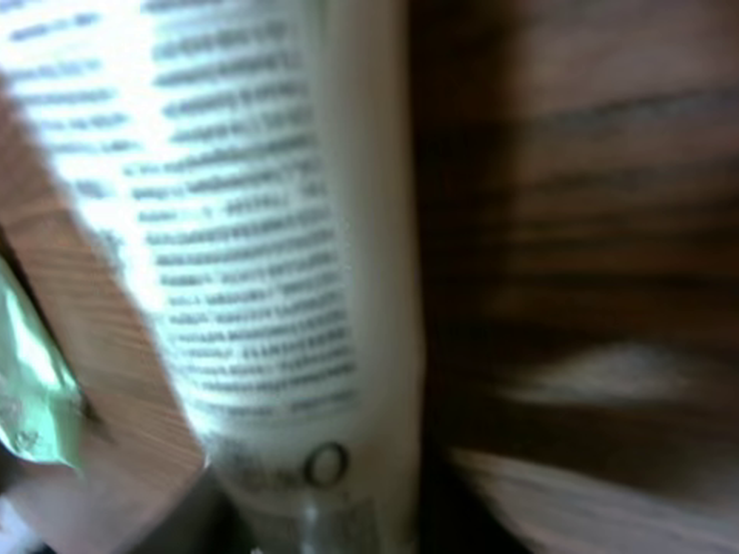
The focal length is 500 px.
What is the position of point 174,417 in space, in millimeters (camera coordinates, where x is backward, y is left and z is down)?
(-178, 71, 52)

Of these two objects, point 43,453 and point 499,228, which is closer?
point 499,228

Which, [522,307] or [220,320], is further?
[522,307]

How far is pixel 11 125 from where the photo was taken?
0.150 meters

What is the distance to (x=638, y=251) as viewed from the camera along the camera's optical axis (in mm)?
67

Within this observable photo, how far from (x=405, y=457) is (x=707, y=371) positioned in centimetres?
4.1

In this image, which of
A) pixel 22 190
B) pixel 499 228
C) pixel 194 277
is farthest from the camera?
pixel 22 190

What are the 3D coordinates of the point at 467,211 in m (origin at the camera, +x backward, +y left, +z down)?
(-0.077, -0.015, -0.010)

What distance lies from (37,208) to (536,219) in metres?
0.170

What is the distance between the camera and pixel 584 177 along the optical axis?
6.6 cm

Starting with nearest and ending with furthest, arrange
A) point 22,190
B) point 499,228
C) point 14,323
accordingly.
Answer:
point 499,228 → point 22,190 → point 14,323

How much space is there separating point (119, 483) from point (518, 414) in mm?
252

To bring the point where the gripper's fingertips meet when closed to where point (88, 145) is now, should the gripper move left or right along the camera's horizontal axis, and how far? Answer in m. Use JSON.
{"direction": "left", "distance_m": 0.021}

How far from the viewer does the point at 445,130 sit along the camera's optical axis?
73 millimetres

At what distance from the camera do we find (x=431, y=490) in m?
0.070

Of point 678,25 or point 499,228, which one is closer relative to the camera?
point 678,25

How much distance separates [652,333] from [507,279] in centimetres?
2.0

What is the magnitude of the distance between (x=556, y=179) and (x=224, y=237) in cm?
4.4

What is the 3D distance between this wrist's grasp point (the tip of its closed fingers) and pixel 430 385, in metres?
0.023

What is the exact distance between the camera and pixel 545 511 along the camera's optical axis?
9.6 centimetres

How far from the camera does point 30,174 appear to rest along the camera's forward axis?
6.23 inches

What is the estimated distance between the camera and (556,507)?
9.4 cm

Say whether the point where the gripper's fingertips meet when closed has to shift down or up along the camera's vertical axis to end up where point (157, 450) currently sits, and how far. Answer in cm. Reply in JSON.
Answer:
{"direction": "down", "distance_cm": 3.8}

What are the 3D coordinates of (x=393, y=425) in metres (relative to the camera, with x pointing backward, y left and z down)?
(-0.066, -0.003, 0.019)

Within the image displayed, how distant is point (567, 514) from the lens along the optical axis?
0.306 feet

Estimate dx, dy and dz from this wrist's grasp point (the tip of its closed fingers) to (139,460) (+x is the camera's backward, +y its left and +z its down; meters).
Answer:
(-0.128, 0.099, 0.051)
